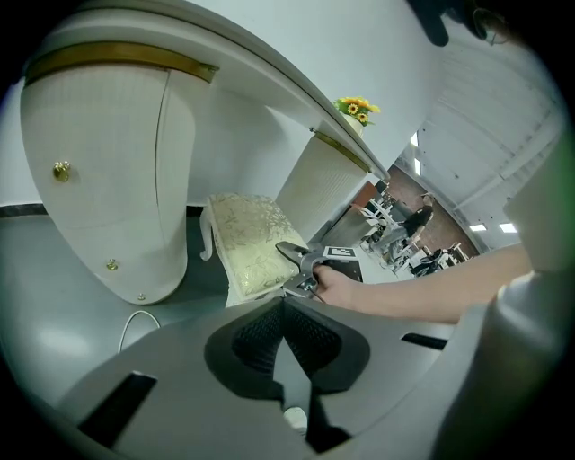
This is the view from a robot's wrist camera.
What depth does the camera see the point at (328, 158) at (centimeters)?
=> ~43.0 centimeters.
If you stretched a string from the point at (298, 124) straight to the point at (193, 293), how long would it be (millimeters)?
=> ~991 millimeters.
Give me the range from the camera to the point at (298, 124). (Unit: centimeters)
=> ~63.8 centimeters.
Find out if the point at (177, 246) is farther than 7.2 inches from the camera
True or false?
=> True.
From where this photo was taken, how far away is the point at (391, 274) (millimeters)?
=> ~2419 millimeters.
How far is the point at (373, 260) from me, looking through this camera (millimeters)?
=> ~2415 millimeters.
